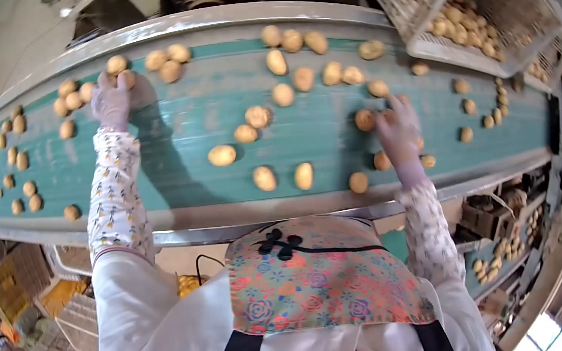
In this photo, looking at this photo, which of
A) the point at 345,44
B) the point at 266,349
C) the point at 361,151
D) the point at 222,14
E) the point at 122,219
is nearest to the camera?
the point at 266,349

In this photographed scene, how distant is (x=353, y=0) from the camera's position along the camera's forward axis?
480mm

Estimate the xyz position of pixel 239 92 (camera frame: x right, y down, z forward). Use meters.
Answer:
(-0.084, -0.171, 0.459)

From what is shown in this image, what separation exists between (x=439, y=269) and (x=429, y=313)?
16.3 cm

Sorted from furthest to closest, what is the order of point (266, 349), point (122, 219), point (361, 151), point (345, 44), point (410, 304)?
point (361, 151) > point (345, 44) > point (122, 219) > point (410, 304) > point (266, 349)

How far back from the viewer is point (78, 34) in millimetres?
602

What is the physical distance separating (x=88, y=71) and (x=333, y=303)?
638 mm

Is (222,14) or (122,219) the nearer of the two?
(122,219)

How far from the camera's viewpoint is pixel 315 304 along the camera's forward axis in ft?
0.683

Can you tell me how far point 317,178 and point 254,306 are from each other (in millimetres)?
356

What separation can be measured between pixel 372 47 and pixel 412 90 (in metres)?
0.170

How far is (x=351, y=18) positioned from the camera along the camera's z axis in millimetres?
412

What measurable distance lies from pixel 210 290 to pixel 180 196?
0.310 meters

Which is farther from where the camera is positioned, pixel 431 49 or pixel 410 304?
pixel 431 49

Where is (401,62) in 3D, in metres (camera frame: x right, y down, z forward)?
(0.319, -0.290, 0.499)

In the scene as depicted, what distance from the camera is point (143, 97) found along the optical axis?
16.79 inches

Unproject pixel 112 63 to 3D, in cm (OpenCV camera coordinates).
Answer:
(-35.8, -23.9, 36.2)

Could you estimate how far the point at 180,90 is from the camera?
438mm

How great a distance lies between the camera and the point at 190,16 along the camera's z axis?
1.185 feet

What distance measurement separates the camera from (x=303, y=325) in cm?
18.6

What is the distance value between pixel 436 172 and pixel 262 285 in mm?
615

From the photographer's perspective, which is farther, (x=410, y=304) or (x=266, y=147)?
(x=266, y=147)

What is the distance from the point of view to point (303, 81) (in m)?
0.445
